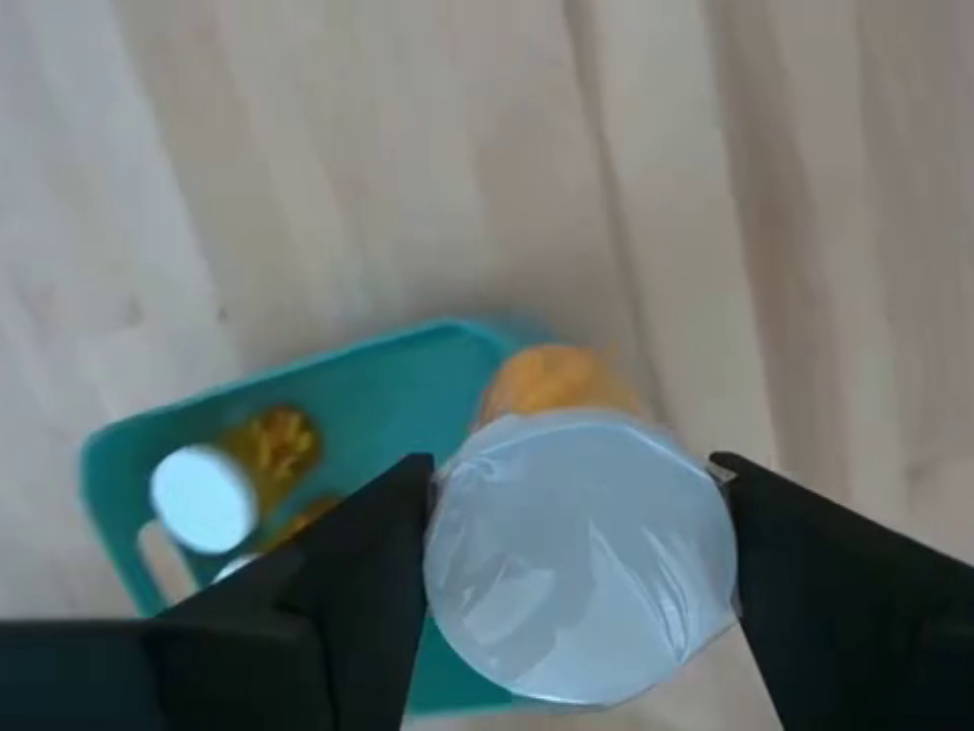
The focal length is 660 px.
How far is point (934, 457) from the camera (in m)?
0.255
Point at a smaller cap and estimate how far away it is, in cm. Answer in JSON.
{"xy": [201, 496], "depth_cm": 25.8}
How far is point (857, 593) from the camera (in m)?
0.067
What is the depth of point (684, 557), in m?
0.092
